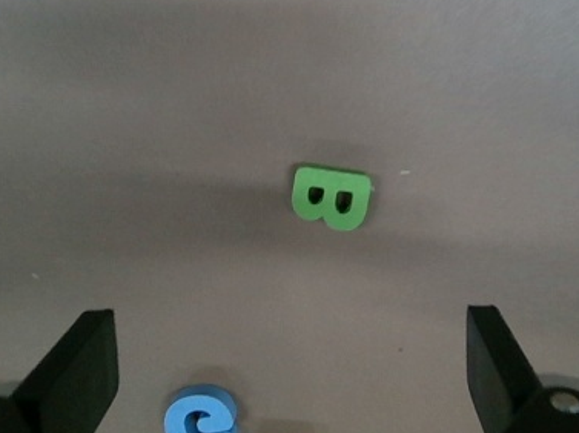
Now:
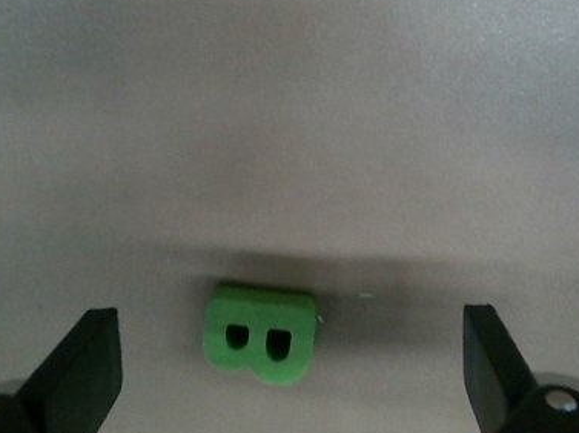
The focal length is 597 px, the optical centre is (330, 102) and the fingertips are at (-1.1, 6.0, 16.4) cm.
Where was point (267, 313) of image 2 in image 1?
[336, 179]
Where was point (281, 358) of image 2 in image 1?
[345, 211]
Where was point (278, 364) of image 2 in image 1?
[343, 215]
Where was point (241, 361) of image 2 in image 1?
[318, 212]
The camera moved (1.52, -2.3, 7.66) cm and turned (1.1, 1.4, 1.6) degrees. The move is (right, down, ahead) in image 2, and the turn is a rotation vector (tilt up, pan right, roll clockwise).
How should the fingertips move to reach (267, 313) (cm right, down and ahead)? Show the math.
Same point in image 1: (336, 179)
Lens distortion: small
Without the rotation = (336, 179) rotated by (-1.1, -1.4, -1.6) degrees = (324, 191)
Parallax in y = 191 - 313 = -122 px
Pixels from centre = 191 - 102 = 89 px
Depth = (focal length × move down - pixels from centre × move ahead) / parallax = (597 × (-2.3) - 89 × 7.66) / (-122) = (-1373.1 - 681.74) / (-122) = -2054.84 / (-122) = 16.8 cm
Right of the camera = (x - centre x) × depth / focal length = (267 - 330) × 16.8 / 597 = -1.8 cm
Down from the camera = (y - centre y) × depth / focal length = (313 - 102) × 16.8 / 597 = 5.9 cm
Offset = (right, down, depth) - fingertips = (-1.8, 5.9, 16.8) - (-1.1, 6.0, 16.4) = (-0.7, -0.1, 0.4) cm
Is that point where the fingertips would close? yes
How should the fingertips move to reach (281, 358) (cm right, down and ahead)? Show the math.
Same point in image 1: (345, 211)
Lens distortion: small
Without the rotation = (345, 211) rotated by (-1.1, -1.4, -1.6) degrees = (334, 223)
Parallax in y = 223 - 358 = -135 px
Pixels from centre = 223 - 102 = 121 px
Depth = (focal length × move down - pixels from centre × move ahead) / parallax = (597 × (-2.3) - 121 × 7.66) / (-135) = (-1373.1 - 926.86) / (-135) = -2299.96 / (-135) = 17.0 cm
Right of the camera = (x - centre x) × depth / focal length = (281 - 330) × 17.0 / 597 = -1.4 cm
Down from the camera = (y - centre y) × depth / focal length = (358 - 102) × 17.0 / 597 = 7.3 cm
Offset = (right, down, depth) - fingertips = (-1.4, 7.3, 17.0) - (-1.1, 6.0, 16.4) = (-0.3, 1.3, 0.6) cm
Is that point where the fingertips would close? maybe
